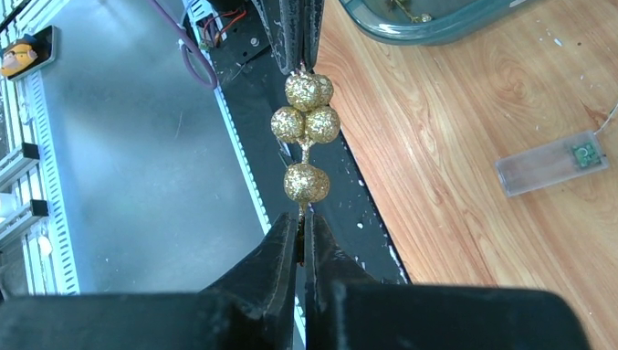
how about pixel (x=496, y=78), is it farther than 19 cm from the camera
Answer: yes
Camera-to-pixel (x=268, y=18) range in centimeters?
Answer: 15.3
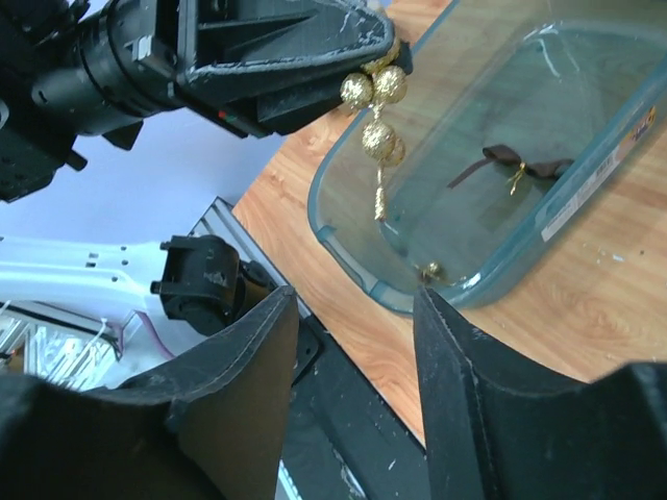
how about pixel (x=106, y=103), is it farther than 20 cm from the camera
Answer: yes
Camera-to-pixel (x=59, y=209) range in centimeters?
Answer: 67.0
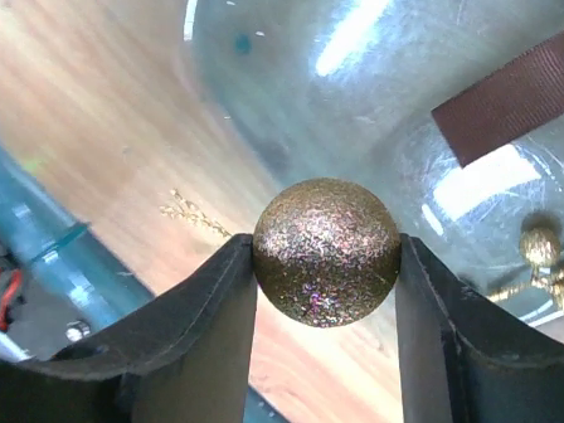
how about pixel (x=57, y=76), is it farther than 20 cm from the camera
Answer: yes
Camera-to-pixel (x=115, y=93) range in centimeters?
Answer: 24.1
